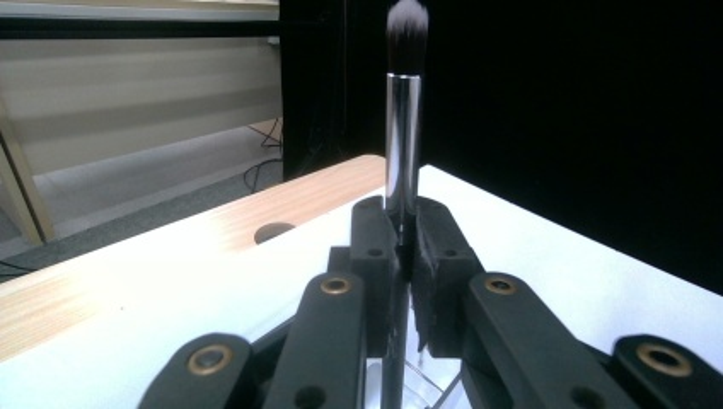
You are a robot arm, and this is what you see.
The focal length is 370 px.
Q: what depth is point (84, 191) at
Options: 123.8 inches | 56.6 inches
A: 56.6 inches
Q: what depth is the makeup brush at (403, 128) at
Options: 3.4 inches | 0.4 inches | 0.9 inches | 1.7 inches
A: 3.4 inches
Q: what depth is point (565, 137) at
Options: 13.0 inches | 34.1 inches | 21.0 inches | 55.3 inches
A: 34.1 inches
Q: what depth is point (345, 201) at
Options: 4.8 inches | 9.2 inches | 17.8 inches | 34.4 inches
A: 17.8 inches
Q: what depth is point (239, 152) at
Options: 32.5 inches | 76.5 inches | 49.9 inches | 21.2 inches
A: 76.5 inches
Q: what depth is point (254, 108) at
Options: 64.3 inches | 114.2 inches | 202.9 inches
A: 64.3 inches
